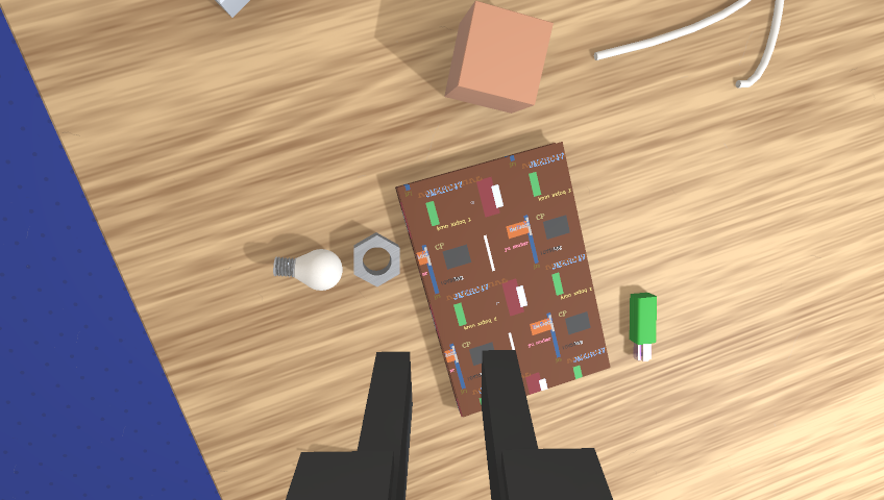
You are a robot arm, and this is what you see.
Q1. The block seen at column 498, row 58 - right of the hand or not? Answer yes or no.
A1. yes

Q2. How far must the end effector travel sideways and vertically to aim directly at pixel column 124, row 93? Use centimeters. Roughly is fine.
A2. 21 cm left and 6 cm up

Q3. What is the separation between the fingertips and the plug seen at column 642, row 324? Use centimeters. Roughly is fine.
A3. around 29 cm

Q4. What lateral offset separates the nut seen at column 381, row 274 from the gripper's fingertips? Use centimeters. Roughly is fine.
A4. 4 cm left

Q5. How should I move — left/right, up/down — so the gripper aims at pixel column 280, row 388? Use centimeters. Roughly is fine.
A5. 12 cm left and 15 cm down

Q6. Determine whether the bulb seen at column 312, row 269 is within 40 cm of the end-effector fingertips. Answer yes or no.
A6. yes

